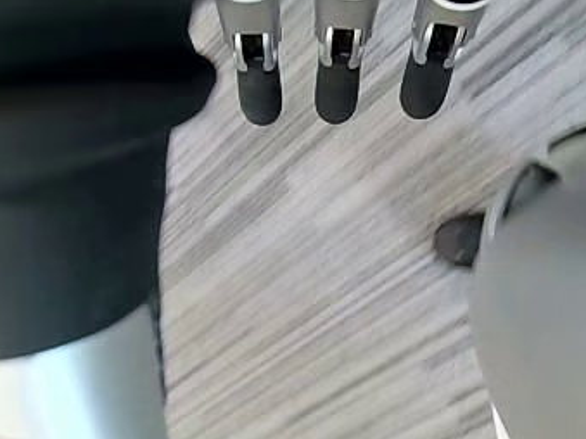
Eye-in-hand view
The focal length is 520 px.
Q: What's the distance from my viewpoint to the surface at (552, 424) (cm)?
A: The camera is separated from the surface at (552, 424) by 11.8 cm.
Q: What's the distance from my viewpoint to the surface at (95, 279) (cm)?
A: The camera is separated from the surface at (95, 279) by 6.9 cm.
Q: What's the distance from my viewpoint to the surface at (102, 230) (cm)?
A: The camera is separated from the surface at (102, 230) by 6.6 cm.
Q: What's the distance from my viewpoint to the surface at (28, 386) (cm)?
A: The camera is separated from the surface at (28, 386) by 7.0 cm.
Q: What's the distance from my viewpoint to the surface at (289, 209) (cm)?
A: The camera is separated from the surface at (289, 209) by 65.4 cm.
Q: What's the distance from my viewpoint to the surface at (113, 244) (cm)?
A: The camera is separated from the surface at (113, 244) by 6.8 cm.
